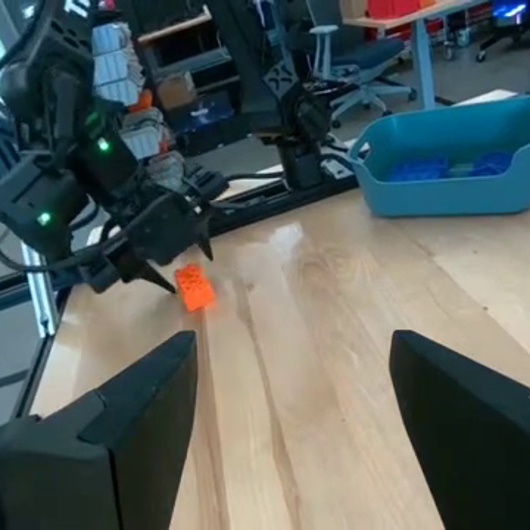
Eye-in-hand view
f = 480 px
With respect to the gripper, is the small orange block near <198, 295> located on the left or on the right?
left

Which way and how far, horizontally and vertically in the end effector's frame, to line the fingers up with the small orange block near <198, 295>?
Left: 65 millimeters, down: 151 millimeters.

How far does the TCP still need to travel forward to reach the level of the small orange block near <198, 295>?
Approximately 369 millimeters.

